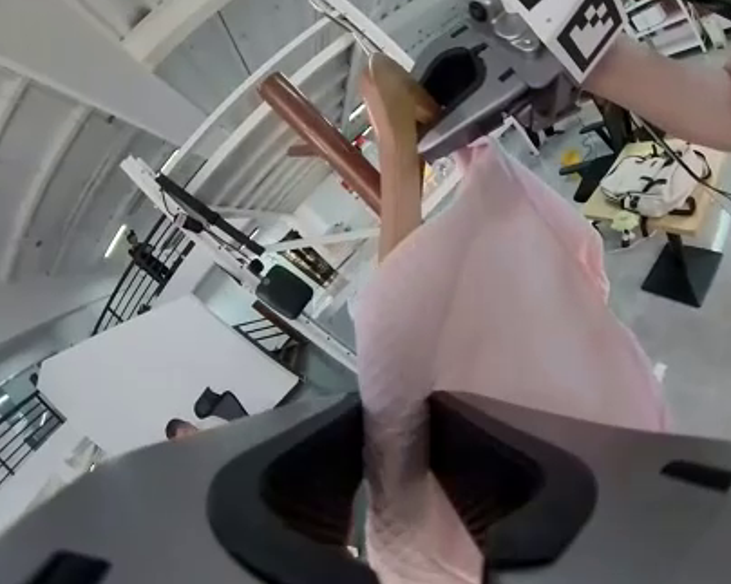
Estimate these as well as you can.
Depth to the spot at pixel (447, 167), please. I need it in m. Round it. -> 0.64 meters
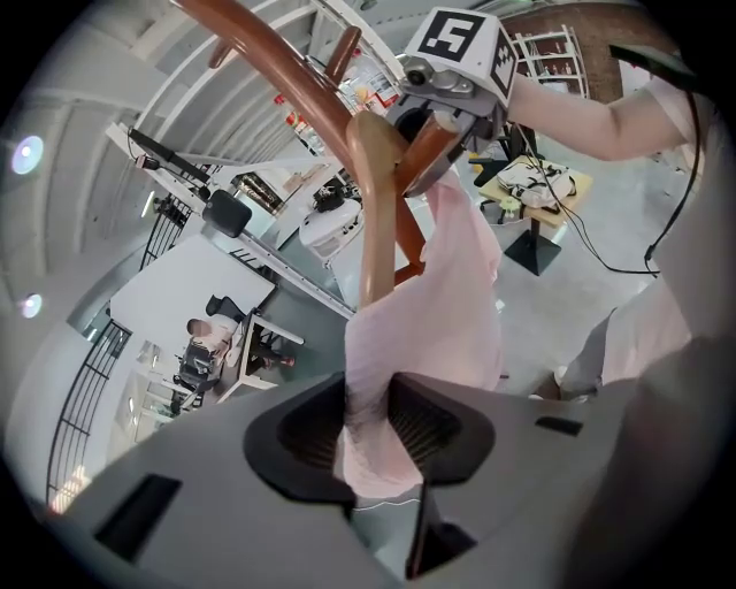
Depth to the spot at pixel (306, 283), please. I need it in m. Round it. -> 0.52 meters
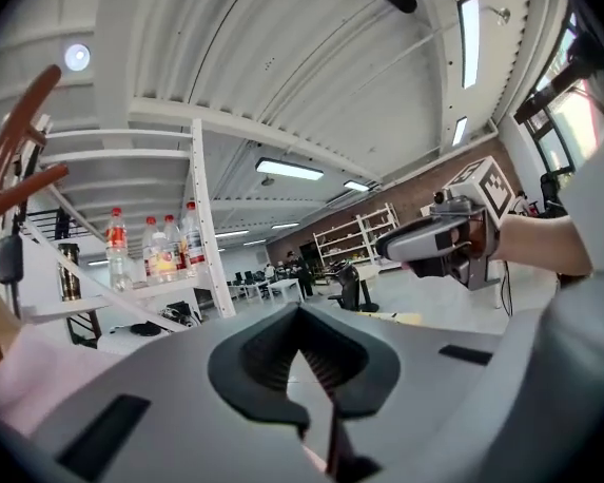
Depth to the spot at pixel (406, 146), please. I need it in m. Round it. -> 2.88 meters
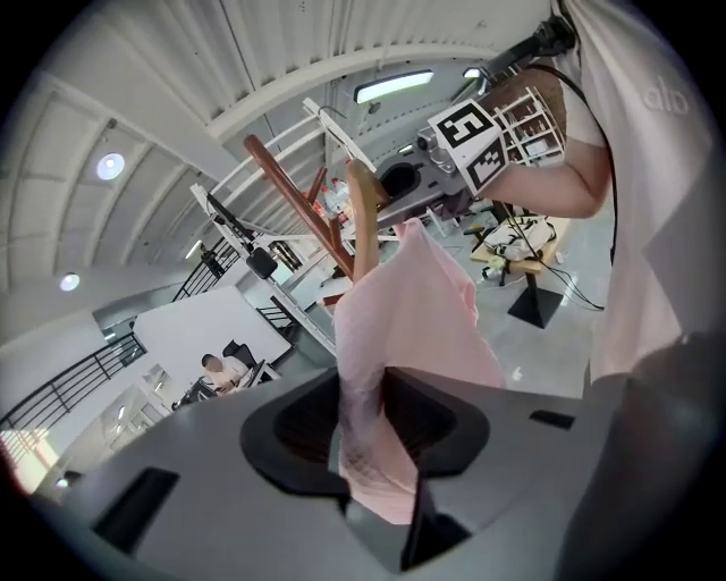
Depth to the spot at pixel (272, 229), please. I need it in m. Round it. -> 1.26 meters
